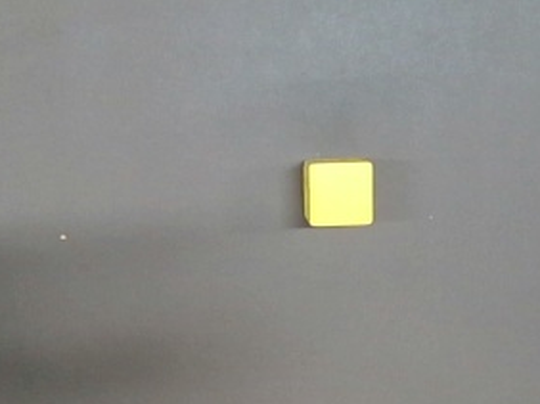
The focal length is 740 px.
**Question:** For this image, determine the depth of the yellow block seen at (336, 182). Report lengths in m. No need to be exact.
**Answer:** 0.58 m

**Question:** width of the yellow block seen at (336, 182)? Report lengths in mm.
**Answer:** 52 mm

